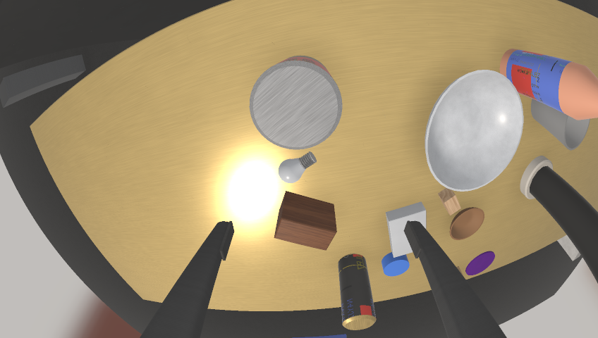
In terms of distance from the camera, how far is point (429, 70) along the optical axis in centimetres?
25.5

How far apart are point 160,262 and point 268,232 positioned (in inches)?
12.14

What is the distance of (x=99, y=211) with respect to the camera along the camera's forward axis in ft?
1.36

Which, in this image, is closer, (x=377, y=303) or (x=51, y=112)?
(x=51, y=112)

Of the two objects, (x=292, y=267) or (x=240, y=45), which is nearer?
(x=240, y=45)

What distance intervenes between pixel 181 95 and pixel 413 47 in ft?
1.00

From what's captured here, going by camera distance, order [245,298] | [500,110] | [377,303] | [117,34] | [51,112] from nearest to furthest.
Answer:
[500,110] < [51,112] < [245,298] < [117,34] < [377,303]

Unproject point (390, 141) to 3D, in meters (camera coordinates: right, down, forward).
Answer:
(0.122, -0.037, 0.306)

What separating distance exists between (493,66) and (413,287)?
485mm

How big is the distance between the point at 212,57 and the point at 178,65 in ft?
0.17

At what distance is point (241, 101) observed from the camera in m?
0.29

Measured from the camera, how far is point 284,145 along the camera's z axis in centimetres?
19.7

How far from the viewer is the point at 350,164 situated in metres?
0.33

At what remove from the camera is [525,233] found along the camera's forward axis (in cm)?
39.1

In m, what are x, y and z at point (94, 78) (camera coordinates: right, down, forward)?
(-0.330, -0.146, 0.270)

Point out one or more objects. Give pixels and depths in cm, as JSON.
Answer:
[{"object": "bulb", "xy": [295, 167], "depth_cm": 30.2}, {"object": "bowl", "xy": [474, 130], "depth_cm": 28.3}, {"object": "can", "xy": [296, 103], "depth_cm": 17.9}, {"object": "box", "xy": [398, 225], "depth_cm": 34.7}, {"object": "block", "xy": [306, 221], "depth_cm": 30.6}, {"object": "bottle", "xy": [545, 84], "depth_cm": 15.8}]

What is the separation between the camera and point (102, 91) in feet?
0.92

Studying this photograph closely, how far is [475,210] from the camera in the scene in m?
0.35
